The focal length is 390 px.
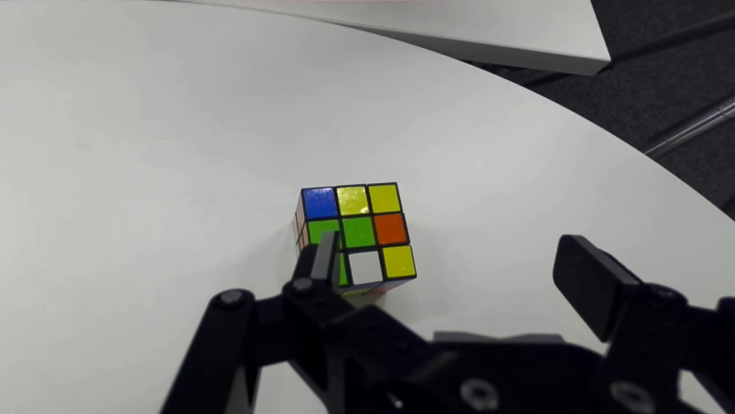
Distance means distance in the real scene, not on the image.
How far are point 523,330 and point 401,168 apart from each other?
13.7 cm

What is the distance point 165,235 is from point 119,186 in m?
0.041

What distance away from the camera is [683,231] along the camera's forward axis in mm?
328

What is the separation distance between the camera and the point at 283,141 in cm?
26.7

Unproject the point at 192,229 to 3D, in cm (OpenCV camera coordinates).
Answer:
(-10.0, 1.3, 23.2)

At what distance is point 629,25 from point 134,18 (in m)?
2.048

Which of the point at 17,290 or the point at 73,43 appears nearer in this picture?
the point at 17,290

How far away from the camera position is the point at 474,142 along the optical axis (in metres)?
0.307

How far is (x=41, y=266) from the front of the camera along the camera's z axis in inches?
8.14

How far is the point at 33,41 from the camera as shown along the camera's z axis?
248 millimetres

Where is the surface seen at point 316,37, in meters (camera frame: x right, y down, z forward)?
(-0.035, -0.131, 0.305)

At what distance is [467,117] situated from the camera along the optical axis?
1.030 feet

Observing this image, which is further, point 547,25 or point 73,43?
point 547,25

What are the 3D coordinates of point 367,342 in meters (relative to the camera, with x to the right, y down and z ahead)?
(0.001, 0.030, 0.086)

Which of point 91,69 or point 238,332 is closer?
point 238,332

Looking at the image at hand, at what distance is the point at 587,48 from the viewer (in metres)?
0.390

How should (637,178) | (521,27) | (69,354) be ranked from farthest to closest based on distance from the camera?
(521,27)
(637,178)
(69,354)

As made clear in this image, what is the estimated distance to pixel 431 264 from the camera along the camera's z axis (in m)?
0.262

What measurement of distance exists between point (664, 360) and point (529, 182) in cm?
24.2

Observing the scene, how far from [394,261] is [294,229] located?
7.6 cm

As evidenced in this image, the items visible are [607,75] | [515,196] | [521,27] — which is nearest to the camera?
[515,196]

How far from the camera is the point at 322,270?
127 millimetres

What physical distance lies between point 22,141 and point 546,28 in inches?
16.95
